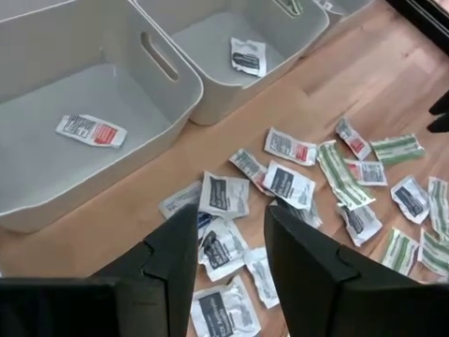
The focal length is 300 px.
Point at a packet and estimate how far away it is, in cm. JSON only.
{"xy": [99, 134], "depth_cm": 29.6}
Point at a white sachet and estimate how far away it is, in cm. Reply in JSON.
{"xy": [224, 193], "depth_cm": 30.5}
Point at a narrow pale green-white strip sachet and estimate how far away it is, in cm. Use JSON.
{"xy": [397, 150], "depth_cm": 40.0}
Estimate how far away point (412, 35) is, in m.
0.534
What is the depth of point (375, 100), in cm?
43.3
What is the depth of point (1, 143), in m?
0.270
